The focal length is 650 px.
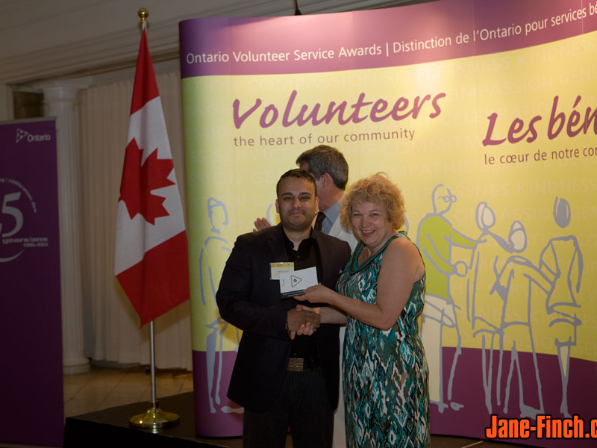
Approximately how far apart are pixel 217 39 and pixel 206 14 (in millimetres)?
1559

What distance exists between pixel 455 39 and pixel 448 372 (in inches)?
75.8

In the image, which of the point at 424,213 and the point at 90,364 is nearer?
the point at 424,213

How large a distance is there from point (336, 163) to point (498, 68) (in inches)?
44.5

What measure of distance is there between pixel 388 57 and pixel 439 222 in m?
1.02

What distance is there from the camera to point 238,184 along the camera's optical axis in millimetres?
3892

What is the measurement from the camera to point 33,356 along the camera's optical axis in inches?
161

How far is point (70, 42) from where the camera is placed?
6.03 m

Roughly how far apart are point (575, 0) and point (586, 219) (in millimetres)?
1137

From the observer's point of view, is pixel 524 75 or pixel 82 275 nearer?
pixel 524 75

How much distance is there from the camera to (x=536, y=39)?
352cm

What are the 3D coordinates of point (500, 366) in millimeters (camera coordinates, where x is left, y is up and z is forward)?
(-1137, -800, 3651)

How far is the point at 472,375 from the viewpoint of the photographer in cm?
373

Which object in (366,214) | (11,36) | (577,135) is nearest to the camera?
(366,214)

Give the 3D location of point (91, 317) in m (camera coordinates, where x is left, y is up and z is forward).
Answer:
(2.19, -0.99, 6.89)

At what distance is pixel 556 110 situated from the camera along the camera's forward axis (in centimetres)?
347

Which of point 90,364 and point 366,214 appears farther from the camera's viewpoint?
point 90,364

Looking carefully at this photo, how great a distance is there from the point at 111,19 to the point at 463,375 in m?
4.28

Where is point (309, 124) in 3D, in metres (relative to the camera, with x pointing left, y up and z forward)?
(-0.07, 0.60, 3.91)

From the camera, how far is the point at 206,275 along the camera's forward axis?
388 centimetres

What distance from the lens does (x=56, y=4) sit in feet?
20.1

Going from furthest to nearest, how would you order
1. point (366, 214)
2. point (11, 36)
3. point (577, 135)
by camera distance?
point (11, 36) > point (577, 135) > point (366, 214)

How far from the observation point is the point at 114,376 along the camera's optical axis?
21.0 feet
